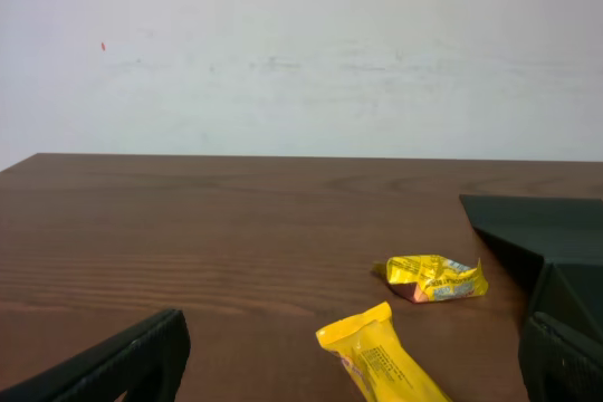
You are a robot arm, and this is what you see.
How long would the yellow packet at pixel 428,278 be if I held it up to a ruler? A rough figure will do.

Probably 9 cm.

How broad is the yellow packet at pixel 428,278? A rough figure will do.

It's about 4 cm across.

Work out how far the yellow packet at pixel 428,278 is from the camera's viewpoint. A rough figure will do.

Approximately 33 cm.

